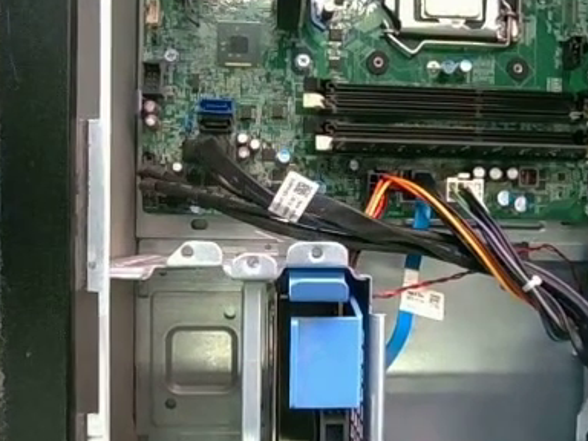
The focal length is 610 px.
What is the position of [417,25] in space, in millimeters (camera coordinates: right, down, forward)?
(63, -100, 314)

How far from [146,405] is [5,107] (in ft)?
0.679

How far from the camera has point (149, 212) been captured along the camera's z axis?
1.024 ft

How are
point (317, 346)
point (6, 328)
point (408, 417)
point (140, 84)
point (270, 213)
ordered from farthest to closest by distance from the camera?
point (408, 417)
point (140, 84)
point (270, 213)
point (317, 346)
point (6, 328)

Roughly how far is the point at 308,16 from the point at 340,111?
2.06 inches

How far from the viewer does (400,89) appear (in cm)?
30.9

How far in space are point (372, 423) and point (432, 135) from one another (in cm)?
16.8

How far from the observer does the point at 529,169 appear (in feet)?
1.027

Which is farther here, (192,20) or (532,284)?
(192,20)

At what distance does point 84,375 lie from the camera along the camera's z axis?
155 mm

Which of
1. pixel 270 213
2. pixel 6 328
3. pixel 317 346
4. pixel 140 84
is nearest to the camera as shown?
pixel 6 328

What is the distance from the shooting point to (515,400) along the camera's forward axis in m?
0.334

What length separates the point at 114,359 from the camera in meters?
0.269

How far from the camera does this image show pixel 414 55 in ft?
1.038

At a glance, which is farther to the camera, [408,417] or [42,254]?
[408,417]

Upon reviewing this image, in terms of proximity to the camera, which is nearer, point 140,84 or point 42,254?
point 42,254

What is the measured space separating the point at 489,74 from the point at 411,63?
0.042 meters

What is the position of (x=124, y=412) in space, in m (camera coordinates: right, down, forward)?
(-0.081, 0.092, 0.289)

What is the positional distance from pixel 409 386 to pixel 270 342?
0.585ft

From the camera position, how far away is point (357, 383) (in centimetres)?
17.2

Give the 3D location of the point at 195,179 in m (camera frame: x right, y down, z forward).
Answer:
(-0.048, -0.020, 0.301)

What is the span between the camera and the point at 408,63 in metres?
0.316
